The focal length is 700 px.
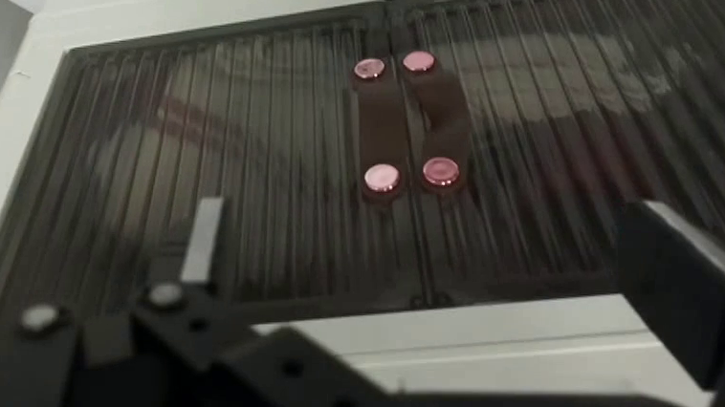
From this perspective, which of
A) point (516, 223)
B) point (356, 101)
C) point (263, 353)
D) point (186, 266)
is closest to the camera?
point (263, 353)

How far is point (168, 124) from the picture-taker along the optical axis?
1.140 ft

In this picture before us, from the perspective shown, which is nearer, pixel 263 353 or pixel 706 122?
pixel 263 353

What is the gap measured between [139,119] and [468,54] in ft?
0.560

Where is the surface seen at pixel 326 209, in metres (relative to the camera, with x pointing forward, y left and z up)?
(0.301, 0.016, -0.003)

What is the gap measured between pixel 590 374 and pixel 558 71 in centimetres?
15.1

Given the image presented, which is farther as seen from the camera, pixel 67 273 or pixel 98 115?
pixel 98 115

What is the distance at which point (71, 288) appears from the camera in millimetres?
292

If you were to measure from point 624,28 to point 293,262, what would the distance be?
199 millimetres

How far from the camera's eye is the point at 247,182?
31.6cm

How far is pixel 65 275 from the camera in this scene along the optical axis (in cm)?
29.6

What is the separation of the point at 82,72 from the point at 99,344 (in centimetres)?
31.9

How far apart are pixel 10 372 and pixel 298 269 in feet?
0.633

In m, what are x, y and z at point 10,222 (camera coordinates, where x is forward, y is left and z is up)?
(0.319, 0.167, -0.009)

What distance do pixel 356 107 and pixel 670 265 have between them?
21.4 centimetres

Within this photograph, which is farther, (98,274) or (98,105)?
(98,105)

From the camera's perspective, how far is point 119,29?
0.405m

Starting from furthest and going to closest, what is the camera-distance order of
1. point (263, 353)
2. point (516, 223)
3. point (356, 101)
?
point (356, 101), point (516, 223), point (263, 353)

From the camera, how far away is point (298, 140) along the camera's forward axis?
33.0cm

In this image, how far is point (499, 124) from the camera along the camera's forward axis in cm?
32.0

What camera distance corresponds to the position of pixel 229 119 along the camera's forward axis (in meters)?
0.344

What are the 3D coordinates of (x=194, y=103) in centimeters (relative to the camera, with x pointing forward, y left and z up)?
(35.5, 8.7, 5.2)

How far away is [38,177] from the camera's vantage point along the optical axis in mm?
335
